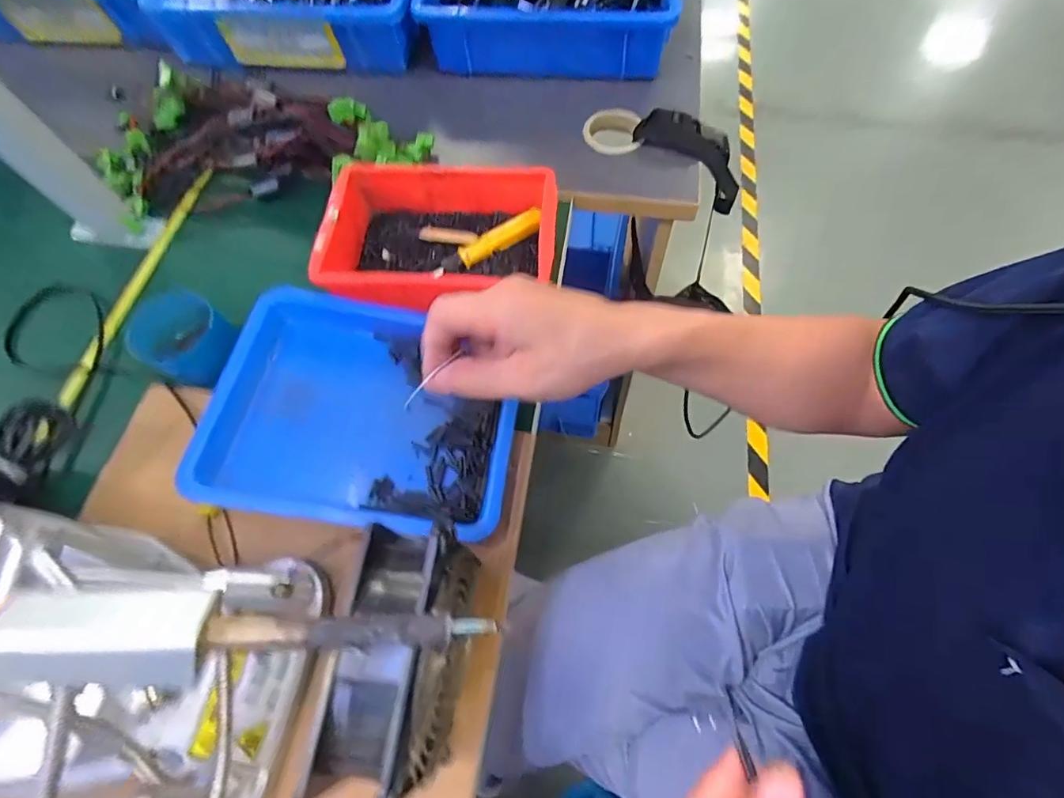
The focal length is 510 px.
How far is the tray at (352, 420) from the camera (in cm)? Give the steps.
Edges: (209, 396), (512, 446)
True size ≈ 23.7 cm
Apparent size = √((512 − 209)² + (446 − 396)²) = 307 px
Depth = focal length × true size ÷ apparent size = 510 × 23.7 ÷ 307 = 39.4 cm
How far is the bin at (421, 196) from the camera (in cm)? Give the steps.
Edges: (315, 235), (556, 243)
True size ≈ 21.2 cm
Apparent size = √((556 − 315)² + (243 − 235)²) = 241 px
Depth = focal length × true size ÷ apparent size = 510 × 21.2 ÷ 241 = 44.9 cm
